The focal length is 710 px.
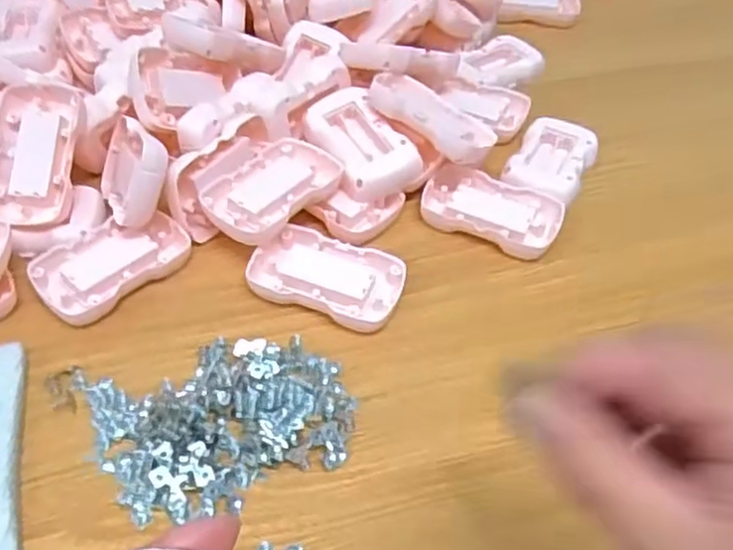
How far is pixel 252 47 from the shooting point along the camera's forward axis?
1.633 feet

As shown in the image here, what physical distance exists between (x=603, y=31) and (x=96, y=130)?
1.551 feet

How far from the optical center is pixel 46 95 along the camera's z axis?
17.16 inches

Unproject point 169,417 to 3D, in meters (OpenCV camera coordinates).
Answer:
(-0.098, 0.071, 0.348)

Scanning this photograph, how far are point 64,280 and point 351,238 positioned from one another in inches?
6.87

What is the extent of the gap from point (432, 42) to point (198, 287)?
1.069 feet

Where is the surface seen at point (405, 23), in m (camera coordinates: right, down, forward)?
(0.031, -0.201, 0.568)

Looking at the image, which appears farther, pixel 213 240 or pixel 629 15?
pixel 629 15

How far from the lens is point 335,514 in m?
0.331

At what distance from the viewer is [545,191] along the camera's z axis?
481mm

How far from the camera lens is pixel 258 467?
339mm

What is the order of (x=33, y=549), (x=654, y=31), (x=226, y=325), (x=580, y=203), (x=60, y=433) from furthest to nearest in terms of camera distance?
(x=654, y=31) > (x=580, y=203) > (x=226, y=325) > (x=60, y=433) > (x=33, y=549)

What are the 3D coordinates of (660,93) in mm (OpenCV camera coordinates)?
(253, -156, 626)

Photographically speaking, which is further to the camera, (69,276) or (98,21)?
(98,21)

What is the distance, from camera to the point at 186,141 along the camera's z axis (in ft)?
1.478

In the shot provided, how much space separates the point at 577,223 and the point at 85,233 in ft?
1.060

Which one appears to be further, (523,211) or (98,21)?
(98,21)

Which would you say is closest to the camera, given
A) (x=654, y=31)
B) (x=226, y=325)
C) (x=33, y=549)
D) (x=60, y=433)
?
(x=33, y=549)

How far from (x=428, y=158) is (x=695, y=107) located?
0.909 ft

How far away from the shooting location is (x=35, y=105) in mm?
434

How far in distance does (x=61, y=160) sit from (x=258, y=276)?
0.141 meters

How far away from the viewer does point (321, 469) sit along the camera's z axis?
1.126ft

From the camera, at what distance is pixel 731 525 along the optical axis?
0.595 ft
